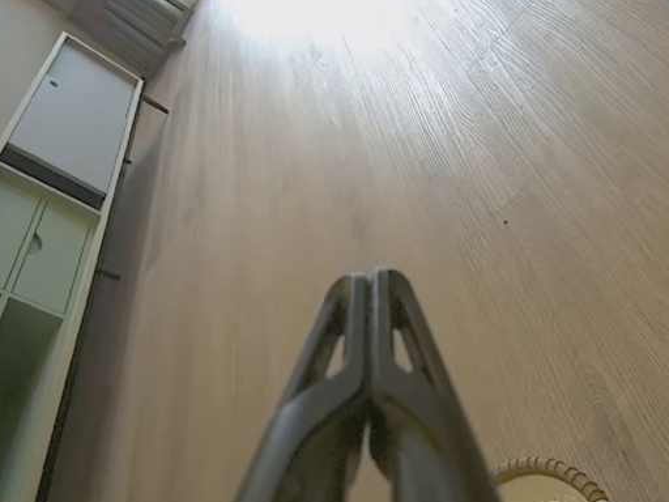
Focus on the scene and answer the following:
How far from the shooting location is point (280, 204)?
4.493 ft

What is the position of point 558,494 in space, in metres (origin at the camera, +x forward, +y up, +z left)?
(0.428, -0.157, -0.145)

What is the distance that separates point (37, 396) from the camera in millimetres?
1530

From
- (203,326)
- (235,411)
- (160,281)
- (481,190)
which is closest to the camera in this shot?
(481,190)

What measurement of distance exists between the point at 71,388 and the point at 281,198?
1030 mm

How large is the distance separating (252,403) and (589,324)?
63.8 cm

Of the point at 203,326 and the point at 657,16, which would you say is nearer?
the point at 657,16

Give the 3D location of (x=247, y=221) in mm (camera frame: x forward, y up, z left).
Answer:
(1479, 68, 195)

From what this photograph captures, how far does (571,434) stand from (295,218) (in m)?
0.773

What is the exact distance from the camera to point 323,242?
1.146 m

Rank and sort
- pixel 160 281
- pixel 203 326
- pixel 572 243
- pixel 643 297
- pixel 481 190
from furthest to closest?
pixel 160 281
pixel 203 326
pixel 481 190
pixel 572 243
pixel 643 297

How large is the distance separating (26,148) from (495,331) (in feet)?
5.516

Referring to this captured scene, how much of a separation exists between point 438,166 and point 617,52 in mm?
300

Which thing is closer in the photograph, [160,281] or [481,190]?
[481,190]

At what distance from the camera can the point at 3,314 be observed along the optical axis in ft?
5.214

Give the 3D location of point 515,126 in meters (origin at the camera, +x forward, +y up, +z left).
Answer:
(0.842, 0.166, -0.242)

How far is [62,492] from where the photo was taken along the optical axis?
1694 millimetres

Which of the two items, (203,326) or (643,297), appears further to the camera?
(203,326)

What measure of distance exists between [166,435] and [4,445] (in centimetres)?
47.1

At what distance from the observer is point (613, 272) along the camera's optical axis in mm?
629

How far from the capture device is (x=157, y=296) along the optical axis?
1751 millimetres

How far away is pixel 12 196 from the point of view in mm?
1782

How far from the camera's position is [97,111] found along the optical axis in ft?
7.570
